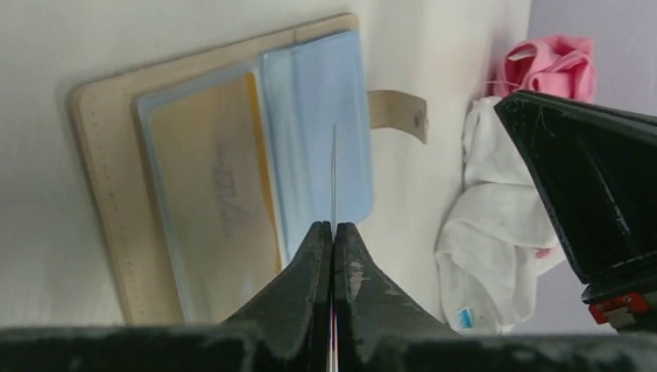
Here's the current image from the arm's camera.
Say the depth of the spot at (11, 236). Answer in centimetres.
11.8 centimetres

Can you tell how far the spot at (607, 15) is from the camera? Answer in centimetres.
70.2 centimetres

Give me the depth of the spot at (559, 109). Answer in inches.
7.6 inches

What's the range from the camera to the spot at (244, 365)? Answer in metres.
0.032 metres

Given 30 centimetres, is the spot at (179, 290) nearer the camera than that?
yes

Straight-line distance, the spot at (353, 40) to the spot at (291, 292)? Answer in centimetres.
16.5 centimetres

